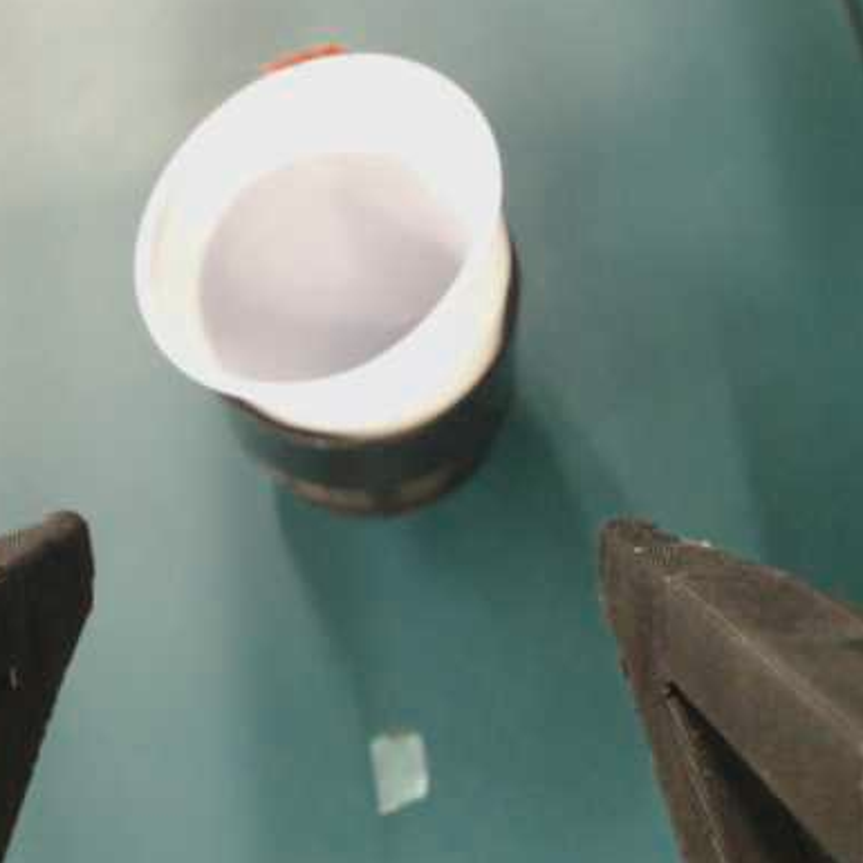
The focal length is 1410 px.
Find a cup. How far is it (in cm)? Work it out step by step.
Location: (328, 279)
Edges: (295, 67), (360, 510)
Size in pixels = √((360 - 295)² + (510 - 67)²) = 448 px
Physical size ≈ 10.0 cm
Depth = focal length · physical size / size in pixels = 1410 · 10.0 / 448 = 31.5 cm
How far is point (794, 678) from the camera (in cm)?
7.8
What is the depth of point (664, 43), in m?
0.38
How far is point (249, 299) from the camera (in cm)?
30.8
